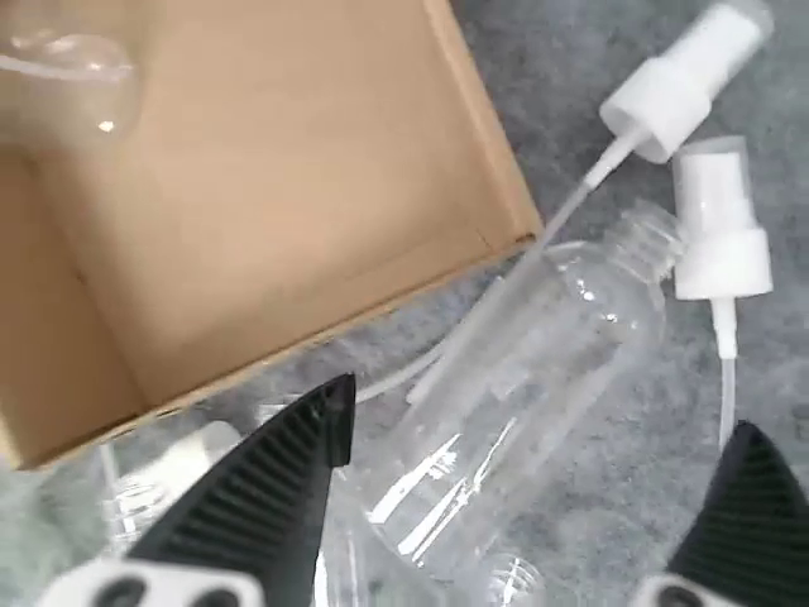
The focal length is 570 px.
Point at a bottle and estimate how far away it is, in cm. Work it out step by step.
Pixel: (577, 319)
Edges: (390, 547), (663, 211)
Size in pixels = √((663 − 390)² + (547 − 211)²) = 433 px
Real size ≈ 14.0 cm
Distance from the camera = focal length × real size ÷ size in pixels = 570 × 14.0 ÷ 433 = 18.4 cm
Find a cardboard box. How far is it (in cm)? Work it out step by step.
Pixel: (316, 170)
Edges: (151, 65), (283, 354)
Size in pixels = √((283 − 151)² + (354 − 65)²) = 318 px
Real size ≈ 11.1 cm
Distance from the camera = focal length × real size ÷ size in pixels = 570 × 11.1 ÷ 318 = 19.9 cm
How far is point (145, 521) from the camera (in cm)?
21.7
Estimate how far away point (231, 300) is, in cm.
20.5
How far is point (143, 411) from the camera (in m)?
0.210
